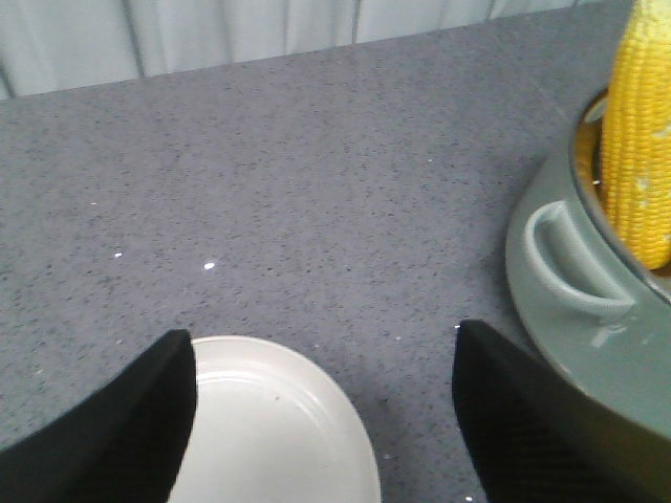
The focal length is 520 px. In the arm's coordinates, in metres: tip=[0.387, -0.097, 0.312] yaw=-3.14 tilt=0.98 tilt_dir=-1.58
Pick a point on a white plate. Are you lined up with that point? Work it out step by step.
White plate: at (278, 435)
Going straight down, the gripper lands: below the image
Gap right in the image ≈ -0.018 m
Gap up in the image ≈ 0.037 m
Image right, in the arm's axes = (cos(yaw), sin(yaw)) = (cos(-3.14), sin(-3.14)) = (-1.000, -0.002)
Image up, in the arm's axes = (-sin(yaw), cos(yaw)) = (0.002, -1.000)
Move = gap right × image right + gap up × image up = -0.018 × (-1.000, -0.002) + 0.037 × (0.002, -1.000) = (0.018, -0.037) m
Goal = tip + move = (0.387, -0.097) + (0.018, -0.037) = (0.405, -0.134) m
Length of the move = √(0.018² + (-0.037)²) = 0.041 m
Lined up (within 0.02 m)? 0.041 ≥ 0.02, so no
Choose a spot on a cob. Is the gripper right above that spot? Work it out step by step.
Cob: at (636, 117)
Going straight down, the gripper lands: below the image
Gap right in the image ≈ 0.184 m
Gap up in the image ≈ 0.180 m
Image right, in the arm's axes = (cos(yaw), sin(yaw)) = (cos(-3.14), sin(-3.14)) = (-1.000, -0.002)
Image up, in the arm's axes = (-sin(yaw), cos(yaw)) = (0.002, -1.000)
Move = gap right × image right + gap up × image up = 0.184 × (-1.000, -0.002) + 0.180 × (0.002, -1.000) = (-0.184, -0.180) m
Goal = tip + move = (0.387, -0.097) + (-0.184, -0.180) = (0.203, -0.277) m
Length of the move = √((-0.184)² + (-0.180)²) = 0.257 m
Lined up (within 0.02 m)? 0.257 ≥ 0.02, so no
